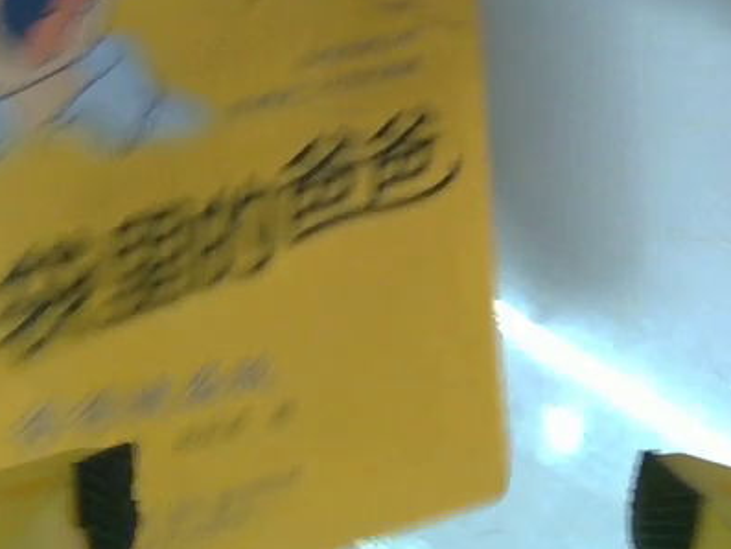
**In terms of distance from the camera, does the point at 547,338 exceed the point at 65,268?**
yes

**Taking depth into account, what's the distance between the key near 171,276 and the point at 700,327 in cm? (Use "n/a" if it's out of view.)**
n/a

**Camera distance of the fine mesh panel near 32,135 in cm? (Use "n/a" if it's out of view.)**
n/a

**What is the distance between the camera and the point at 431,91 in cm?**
Depth: 12.4 centimetres.

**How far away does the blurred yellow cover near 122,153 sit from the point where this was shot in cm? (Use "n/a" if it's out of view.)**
Roughly 10.9 centimetres from the viewpoint.

